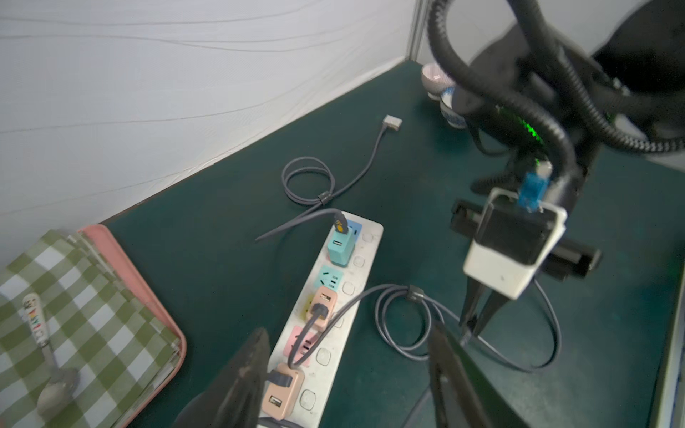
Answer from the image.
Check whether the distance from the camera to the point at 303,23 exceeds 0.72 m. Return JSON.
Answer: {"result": false}
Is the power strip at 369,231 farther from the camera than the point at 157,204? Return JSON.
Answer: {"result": false}
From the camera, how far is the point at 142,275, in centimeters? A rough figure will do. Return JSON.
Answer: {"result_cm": 38}
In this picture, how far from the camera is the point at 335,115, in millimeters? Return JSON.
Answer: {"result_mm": 618}
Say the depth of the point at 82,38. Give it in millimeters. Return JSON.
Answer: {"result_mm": 316}
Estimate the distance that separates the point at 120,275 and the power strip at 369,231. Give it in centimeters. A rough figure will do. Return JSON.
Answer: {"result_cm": 39}
